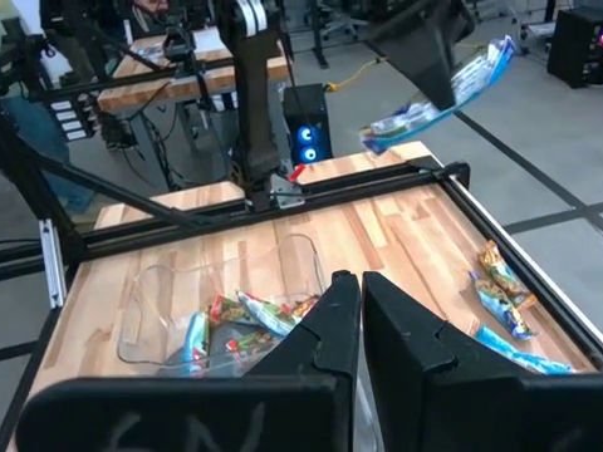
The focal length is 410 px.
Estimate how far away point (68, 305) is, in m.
0.69
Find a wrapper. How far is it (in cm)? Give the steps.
Position in the image: (479, 70)
Edges: (367, 148), (514, 47)
Size in pixels = √((514 − 367)² + (148 − 47)²) = 178 px
True size ≈ 13.6 cm
Distance = focal length × true size / size in pixels = 410 × 13.6 / 178 = 31.3 cm
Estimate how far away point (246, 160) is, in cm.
73.1
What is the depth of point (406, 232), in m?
0.74
